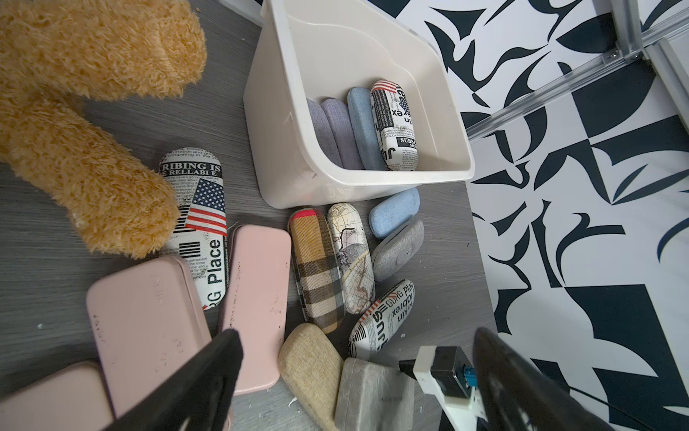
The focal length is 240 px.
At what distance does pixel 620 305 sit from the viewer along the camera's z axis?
54.5 cm

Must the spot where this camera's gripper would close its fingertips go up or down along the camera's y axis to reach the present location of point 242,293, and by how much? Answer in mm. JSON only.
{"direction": "down", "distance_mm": 37}

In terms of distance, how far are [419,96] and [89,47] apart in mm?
403

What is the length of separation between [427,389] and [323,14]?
41.9cm

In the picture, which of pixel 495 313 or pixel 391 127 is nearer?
pixel 391 127

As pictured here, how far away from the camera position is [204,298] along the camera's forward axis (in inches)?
9.34

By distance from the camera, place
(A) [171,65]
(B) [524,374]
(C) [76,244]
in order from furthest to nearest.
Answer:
(C) [76,244]
(A) [171,65]
(B) [524,374]

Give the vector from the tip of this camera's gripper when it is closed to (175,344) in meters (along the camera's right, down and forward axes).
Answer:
(-0.147, 0.057, 0.105)

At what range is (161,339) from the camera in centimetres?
19.9

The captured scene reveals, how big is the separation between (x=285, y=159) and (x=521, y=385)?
0.231 meters

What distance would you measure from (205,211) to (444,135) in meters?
0.360

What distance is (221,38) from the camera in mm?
360

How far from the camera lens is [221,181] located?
0.274 metres

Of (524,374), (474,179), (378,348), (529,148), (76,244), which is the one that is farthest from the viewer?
(474,179)

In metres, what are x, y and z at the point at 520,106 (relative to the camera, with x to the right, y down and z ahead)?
(0.513, -0.284, 0.725)

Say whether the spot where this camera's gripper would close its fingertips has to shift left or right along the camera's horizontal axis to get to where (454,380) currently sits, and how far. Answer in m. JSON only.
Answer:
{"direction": "right", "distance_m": 0.098}

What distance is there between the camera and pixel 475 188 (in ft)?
2.730

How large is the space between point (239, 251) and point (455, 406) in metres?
0.270

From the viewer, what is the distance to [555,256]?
645 millimetres

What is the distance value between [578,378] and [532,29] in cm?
77.3

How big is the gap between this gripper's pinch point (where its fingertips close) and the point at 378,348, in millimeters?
283

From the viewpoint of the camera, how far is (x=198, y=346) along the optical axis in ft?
0.681

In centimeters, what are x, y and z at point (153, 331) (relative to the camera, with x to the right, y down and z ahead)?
(-16.3, 9.6, 19.8)

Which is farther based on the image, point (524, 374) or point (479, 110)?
point (479, 110)

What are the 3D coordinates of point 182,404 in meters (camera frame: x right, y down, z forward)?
(-0.046, 0.051, 0.066)

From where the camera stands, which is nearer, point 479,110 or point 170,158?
point 170,158

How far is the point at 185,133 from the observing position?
11.60 inches
